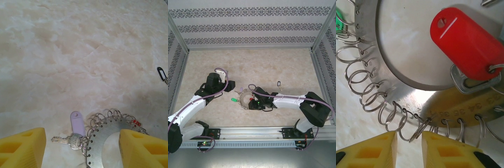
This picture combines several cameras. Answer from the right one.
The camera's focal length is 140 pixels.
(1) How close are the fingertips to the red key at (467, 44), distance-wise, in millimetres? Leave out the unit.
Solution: 68
